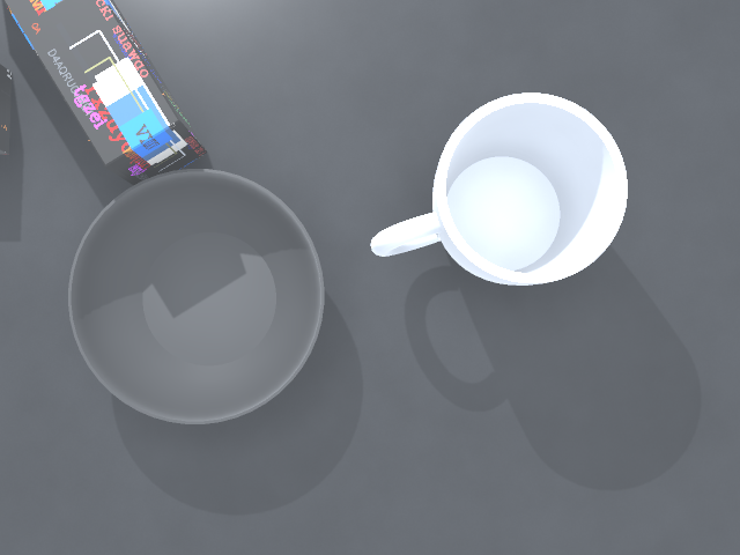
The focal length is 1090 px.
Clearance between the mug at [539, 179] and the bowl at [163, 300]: 2.6 cm
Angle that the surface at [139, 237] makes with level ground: 47°
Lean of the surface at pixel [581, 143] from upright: 2°
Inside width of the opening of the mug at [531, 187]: 7.5 cm
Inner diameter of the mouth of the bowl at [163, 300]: 12.2 cm
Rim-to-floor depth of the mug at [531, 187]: 10.3 cm
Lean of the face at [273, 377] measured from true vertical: 30°
